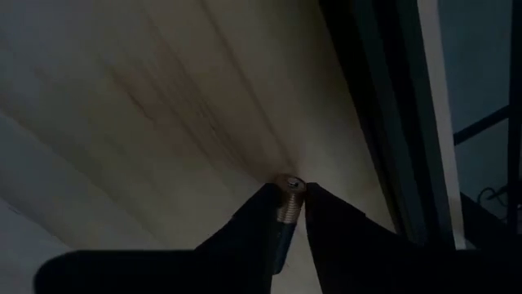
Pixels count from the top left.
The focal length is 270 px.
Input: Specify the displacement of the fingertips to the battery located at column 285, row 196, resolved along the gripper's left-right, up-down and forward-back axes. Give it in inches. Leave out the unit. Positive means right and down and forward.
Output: [+0.0, +0.1, +0.2]
